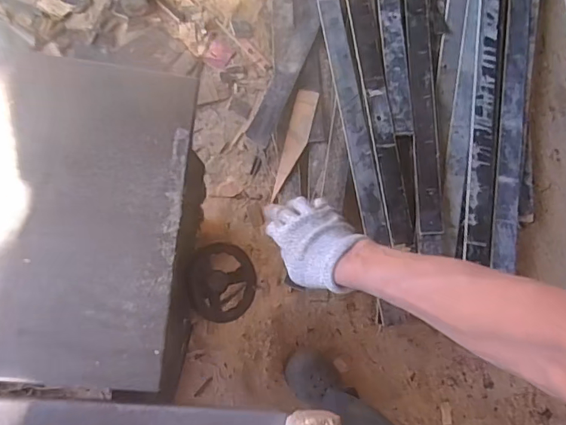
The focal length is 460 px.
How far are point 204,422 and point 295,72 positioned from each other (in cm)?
103.9

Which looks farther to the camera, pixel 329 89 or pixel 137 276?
pixel 329 89

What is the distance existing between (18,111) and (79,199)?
0.417 feet

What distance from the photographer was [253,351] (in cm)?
119.3

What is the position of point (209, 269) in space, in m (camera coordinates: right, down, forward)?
(-0.114, 0.090, 0.712)

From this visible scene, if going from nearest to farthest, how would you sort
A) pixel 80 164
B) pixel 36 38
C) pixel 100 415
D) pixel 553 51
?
pixel 100 415 < pixel 80 164 < pixel 36 38 < pixel 553 51

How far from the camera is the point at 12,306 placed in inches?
20.89

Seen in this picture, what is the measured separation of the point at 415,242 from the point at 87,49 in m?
1.06

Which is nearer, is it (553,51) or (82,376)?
(82,376)

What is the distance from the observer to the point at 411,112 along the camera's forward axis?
133.0cm

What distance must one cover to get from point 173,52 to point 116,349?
1048mm

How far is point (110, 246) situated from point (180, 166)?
129mm

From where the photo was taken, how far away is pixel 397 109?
134.0cm

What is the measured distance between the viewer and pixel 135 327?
53.7 centimetres

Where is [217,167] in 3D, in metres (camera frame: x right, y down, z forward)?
(-0.186, -0.127, 1.350)

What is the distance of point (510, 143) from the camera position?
139.0 centimetres

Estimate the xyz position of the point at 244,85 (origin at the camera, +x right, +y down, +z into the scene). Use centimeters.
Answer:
(-11.1, -37.0, 140.5)

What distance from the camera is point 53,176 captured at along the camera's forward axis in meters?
0.57

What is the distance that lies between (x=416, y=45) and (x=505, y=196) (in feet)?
1.67

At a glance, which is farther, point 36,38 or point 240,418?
point 36,38

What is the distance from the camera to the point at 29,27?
4.390 feet

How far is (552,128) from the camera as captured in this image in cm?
154.9

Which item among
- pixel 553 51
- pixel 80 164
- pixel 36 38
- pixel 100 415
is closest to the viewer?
pixel 100 415
